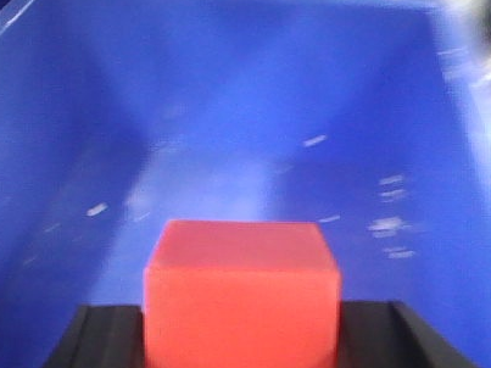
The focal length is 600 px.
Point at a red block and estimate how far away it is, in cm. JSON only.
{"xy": [241, 335], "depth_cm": 10.7}
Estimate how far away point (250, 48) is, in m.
0.517
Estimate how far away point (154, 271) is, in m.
0.104
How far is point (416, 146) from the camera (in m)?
0.500
